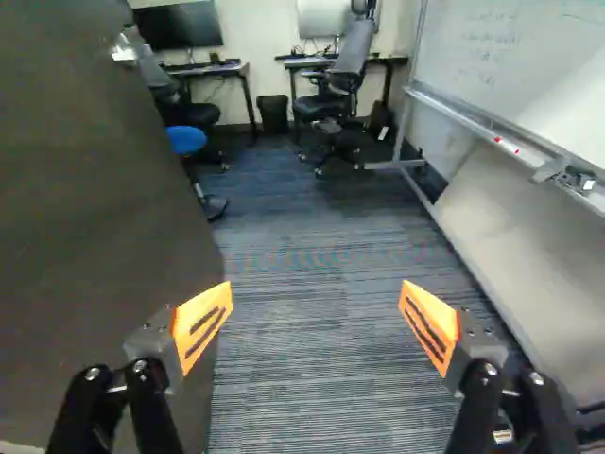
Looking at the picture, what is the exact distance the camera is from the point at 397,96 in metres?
2.509

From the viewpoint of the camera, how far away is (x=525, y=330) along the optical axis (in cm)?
91.0

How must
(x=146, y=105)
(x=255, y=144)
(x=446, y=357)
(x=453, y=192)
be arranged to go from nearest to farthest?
(x=446, y=357) → (x=146, y=105) → (x=453, y=192) → (x=255, y=144)

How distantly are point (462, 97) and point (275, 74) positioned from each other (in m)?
2.309

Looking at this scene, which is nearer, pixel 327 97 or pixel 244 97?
pixel 327 97

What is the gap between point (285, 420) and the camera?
0.800 metres

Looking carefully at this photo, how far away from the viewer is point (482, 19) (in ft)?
2.975

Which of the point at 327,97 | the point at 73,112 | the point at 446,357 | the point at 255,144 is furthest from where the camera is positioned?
the point at 255,144

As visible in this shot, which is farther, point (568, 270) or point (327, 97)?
point (327, 97)

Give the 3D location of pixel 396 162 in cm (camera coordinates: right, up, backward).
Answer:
(75.6, 65.5, -197.1)

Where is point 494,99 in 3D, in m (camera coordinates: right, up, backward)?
(0.754, 0.560, -0.897)

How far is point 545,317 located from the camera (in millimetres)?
834

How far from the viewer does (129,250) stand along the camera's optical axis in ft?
1.727

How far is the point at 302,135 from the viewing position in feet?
9.241

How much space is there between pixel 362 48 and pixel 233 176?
57.88 inches

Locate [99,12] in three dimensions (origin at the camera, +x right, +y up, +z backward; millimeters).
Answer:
(-542, 577, -541)

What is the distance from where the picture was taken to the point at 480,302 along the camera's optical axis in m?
1.088

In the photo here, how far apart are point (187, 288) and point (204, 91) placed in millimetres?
2911

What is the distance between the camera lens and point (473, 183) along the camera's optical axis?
1.248 m

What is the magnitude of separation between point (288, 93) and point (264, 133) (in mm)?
574

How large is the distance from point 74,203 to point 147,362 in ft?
1.565

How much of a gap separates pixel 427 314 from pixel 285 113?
3149 millimetres

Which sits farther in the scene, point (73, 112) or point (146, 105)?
point (146, 105)
